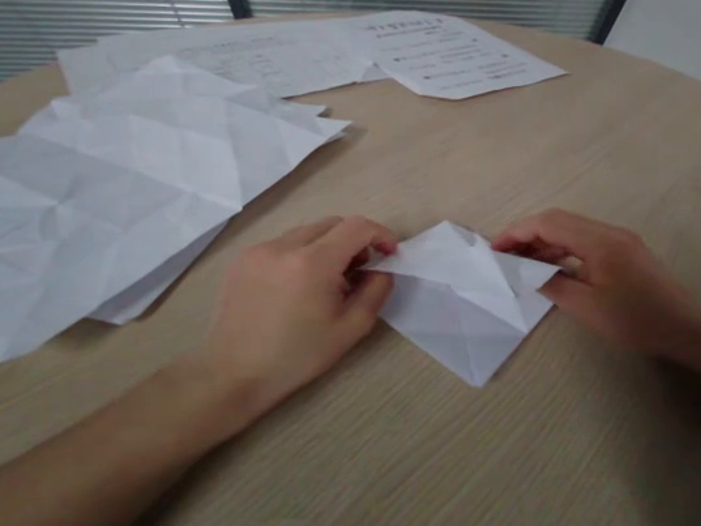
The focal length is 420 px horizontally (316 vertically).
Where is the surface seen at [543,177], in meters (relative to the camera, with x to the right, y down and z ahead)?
(0.166, -0.096, 0.327)

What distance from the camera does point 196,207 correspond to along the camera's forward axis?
0.303 m

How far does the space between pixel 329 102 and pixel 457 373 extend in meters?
0.346

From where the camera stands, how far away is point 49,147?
1.153 ft

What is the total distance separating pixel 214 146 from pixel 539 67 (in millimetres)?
403

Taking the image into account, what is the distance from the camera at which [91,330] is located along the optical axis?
28.1 cm

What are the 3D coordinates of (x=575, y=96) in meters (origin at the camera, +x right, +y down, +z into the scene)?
(0.250, -0.243, 0.394)

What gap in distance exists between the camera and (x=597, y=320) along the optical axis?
0.216 meters

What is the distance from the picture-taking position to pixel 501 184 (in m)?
0.325

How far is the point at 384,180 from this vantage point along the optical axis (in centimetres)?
33.3

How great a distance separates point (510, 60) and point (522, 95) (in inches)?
4.13

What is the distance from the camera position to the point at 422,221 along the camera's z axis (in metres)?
0.311

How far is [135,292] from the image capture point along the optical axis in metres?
0.278

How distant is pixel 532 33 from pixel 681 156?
1.230 feet

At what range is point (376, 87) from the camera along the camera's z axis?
417 mm

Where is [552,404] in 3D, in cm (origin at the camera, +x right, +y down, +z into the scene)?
(10.9, 10.0, 23.1)
